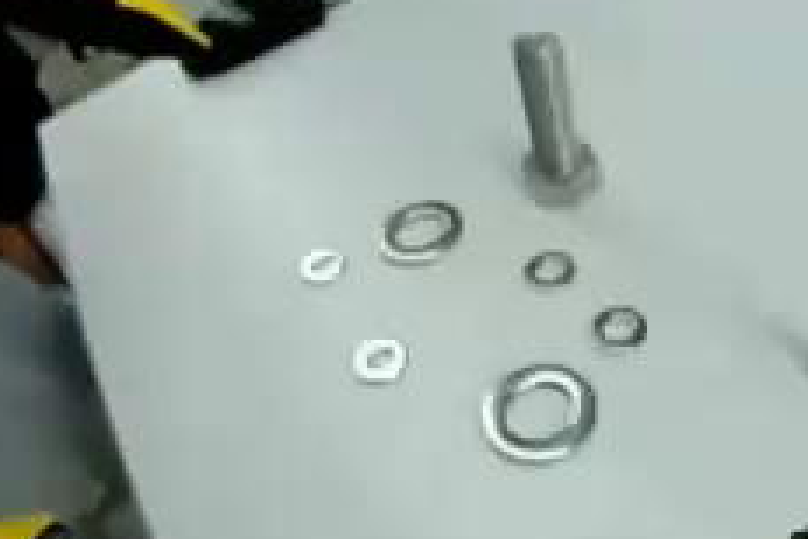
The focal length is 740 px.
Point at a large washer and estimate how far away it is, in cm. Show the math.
Location: (543, 411)
Opposite edges: (480, 413), (596, 413)
Apparent span = 596 − 480 = 116 px
Physical span ≈ 3.6 cm
Depth = focal length × physical span ÷ apparent span = 740 × 3.6 ÷ 116 = 23.0 cm
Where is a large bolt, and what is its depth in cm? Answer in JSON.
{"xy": [557, 117], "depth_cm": 27.5}
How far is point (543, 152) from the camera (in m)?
0.29
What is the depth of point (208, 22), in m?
0.51
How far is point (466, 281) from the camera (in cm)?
27.5
